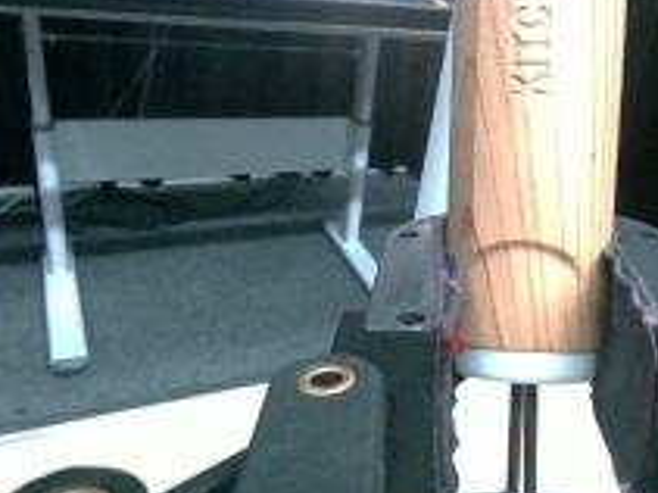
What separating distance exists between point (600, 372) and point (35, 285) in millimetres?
1719

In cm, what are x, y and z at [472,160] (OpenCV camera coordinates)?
(2.1, -1.3, 9.8)

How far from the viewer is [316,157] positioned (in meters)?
1.786

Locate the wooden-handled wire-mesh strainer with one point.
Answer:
(534, 145)

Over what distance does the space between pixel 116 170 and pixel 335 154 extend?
521mm

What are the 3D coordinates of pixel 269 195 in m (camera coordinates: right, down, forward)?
(-0.172, -0.159, 2.161)

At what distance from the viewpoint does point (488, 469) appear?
484 millimetres

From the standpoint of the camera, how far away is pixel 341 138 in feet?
5.866

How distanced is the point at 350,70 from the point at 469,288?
1.968 metres

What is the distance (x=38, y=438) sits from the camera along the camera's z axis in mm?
495

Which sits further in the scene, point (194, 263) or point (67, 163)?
point (194, 263)

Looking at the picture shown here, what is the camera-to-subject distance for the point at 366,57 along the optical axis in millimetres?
1672

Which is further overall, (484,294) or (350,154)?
(350,154)

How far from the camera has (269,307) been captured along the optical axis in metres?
1.665

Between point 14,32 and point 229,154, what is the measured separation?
1.977 feet

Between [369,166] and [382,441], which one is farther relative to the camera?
[369,166]

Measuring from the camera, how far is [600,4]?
0.092 m

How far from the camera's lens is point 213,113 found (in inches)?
76.31
